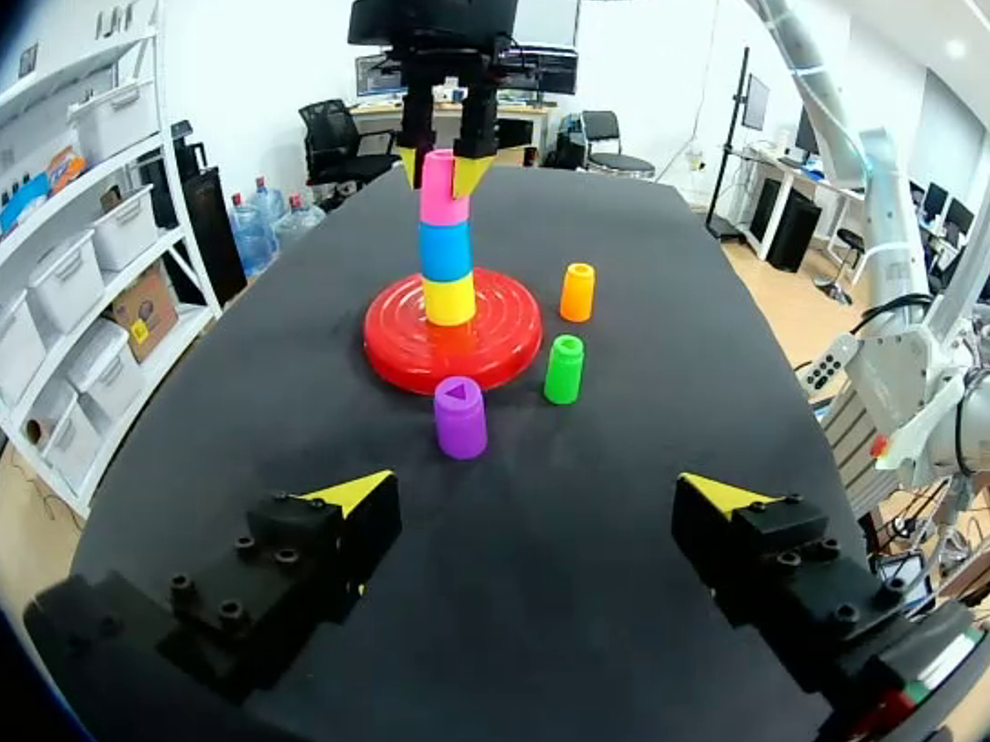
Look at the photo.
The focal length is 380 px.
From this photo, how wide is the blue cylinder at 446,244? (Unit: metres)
About 0.041 m, judging by the image.
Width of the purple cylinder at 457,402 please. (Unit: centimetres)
Something like 3.2 cm.
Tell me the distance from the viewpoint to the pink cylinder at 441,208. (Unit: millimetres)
The camera is 276 mm from the pink cylinder at 441,208.
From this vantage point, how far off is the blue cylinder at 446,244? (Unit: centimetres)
Roughly 29.3 cm.
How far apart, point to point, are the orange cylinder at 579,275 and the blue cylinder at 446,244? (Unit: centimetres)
Roughly 13.8 cm in a straight line.
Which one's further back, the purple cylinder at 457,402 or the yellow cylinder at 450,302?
The yellow cylinder is farther.
